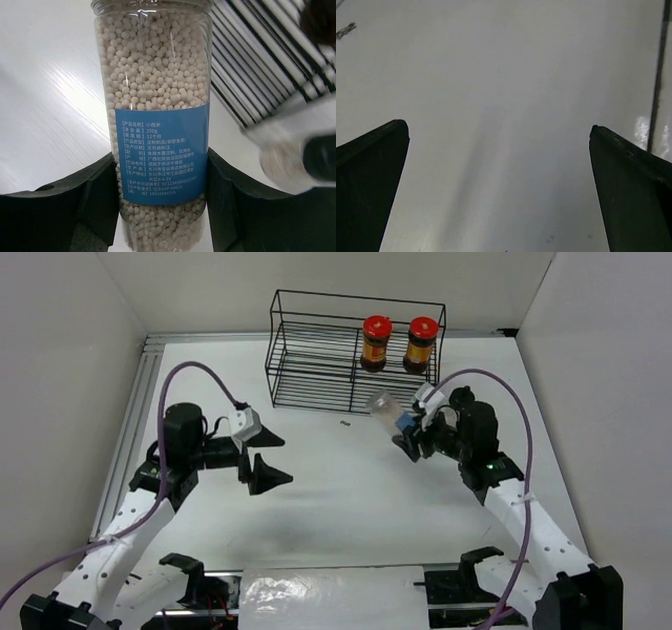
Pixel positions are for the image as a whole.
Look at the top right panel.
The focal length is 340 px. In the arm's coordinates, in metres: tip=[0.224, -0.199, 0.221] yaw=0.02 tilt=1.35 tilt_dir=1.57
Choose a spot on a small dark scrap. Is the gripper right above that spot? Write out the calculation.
Small dark scrap: pixel (345, 32)
Spot straight below the gripper: (493, 205)
Error right in the picture ~ -0.187 m
Error up in the picture ~ 0.199 m
Picture right, in the arm's axes = (cos(yaw), sin(yaw)) = (cos(0.02), sin(0.02)) = (1.000, 0.020)
Picture up, in the arm's axes = (-sin(yaw), cos(yaw)) = (-0.020, 1.000)
Move = error right * picture right + error up * picture up = -0.187 * (1.000, 0.020) + 0.199 * (-0.020, 1.000) = (-0.191, 0.195) m
Goal = tip + move = (0.224, -0.199) + (-0.191, 0.195) = (0.033, -0.004) m
Distance to move = sqrt((-0.191)**2 + 0.195**2) = 0.273 m
Lined up (within 0.02 m)? 0.273 >= 0.02, so no
